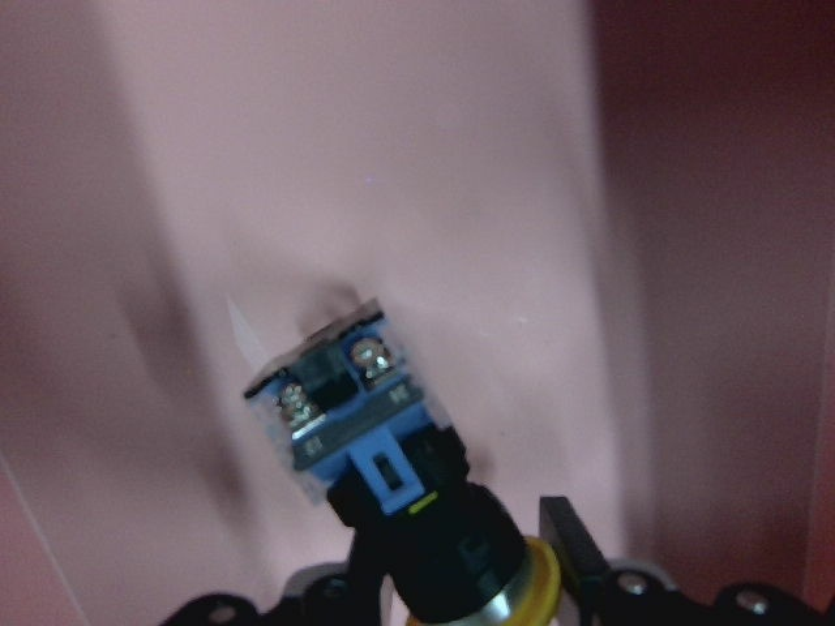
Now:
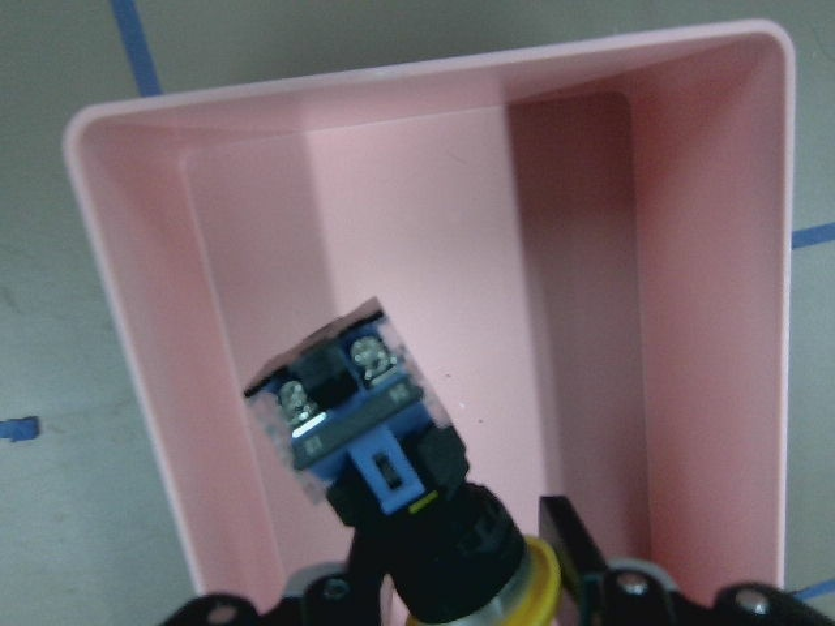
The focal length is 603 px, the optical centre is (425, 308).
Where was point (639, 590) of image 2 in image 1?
on the gripper
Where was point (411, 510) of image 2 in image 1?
moved
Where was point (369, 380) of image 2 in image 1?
moved
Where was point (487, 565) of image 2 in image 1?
moved
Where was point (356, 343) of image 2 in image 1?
moved
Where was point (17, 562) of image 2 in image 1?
out of view
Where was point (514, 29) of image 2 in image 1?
out of view
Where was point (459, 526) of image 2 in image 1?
moved
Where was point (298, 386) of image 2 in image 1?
moved
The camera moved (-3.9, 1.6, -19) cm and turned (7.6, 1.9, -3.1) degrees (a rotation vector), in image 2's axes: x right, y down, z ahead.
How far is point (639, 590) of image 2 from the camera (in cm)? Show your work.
Match in image 1: it moves with the camera, so can't triangulate
Depth by eye: about 11.0 cm
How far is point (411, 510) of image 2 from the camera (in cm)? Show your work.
Match in image 1: it moved, so can't triangulate
Depth by eye: about 12.3 cm
